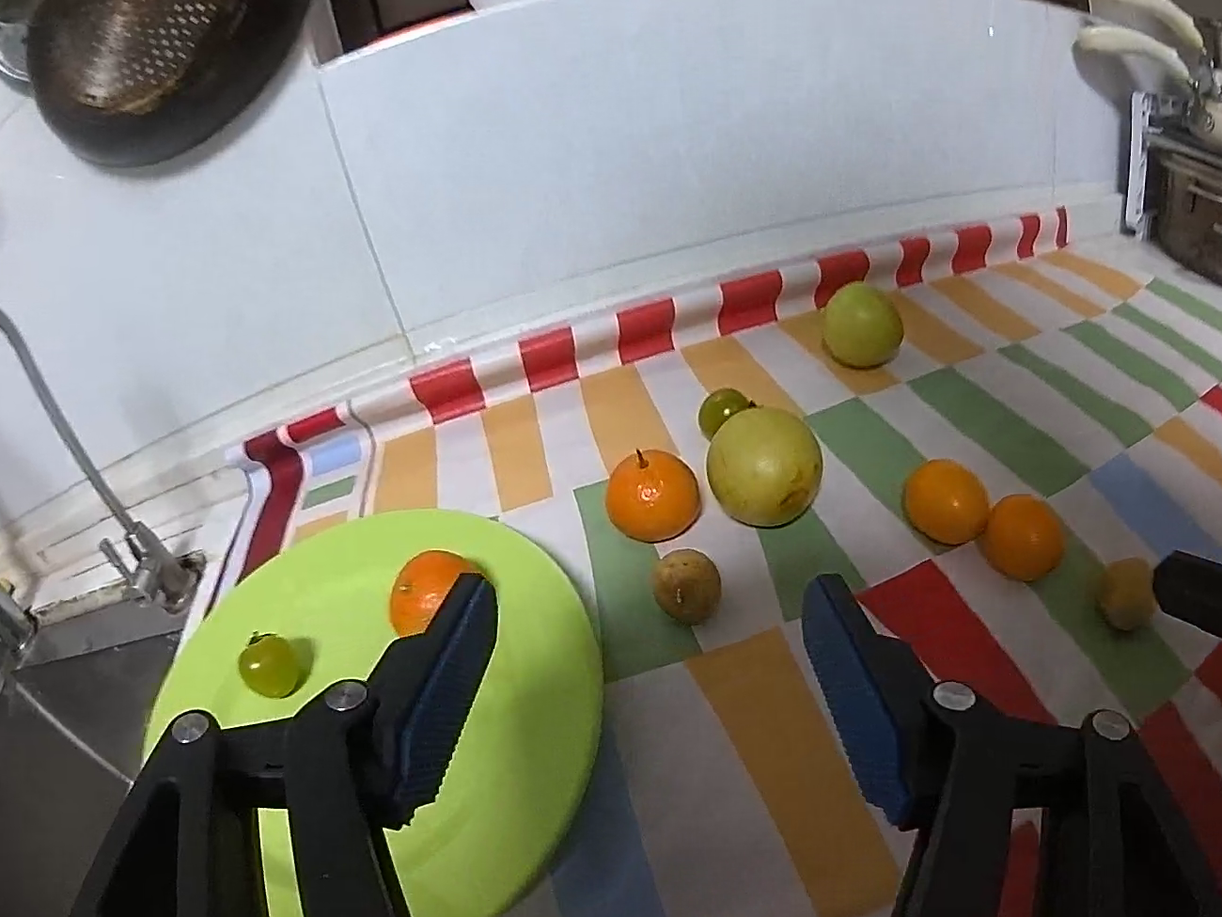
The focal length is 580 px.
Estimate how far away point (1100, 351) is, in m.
0.299
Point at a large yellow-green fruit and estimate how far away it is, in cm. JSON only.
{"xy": [764, 465], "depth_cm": 22.4}
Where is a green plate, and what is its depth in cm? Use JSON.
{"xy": [504, 698], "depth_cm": 18.6}
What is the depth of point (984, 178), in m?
0.402
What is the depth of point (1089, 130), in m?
0.399
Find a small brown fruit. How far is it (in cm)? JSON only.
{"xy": [685, 585], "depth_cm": 20.4}
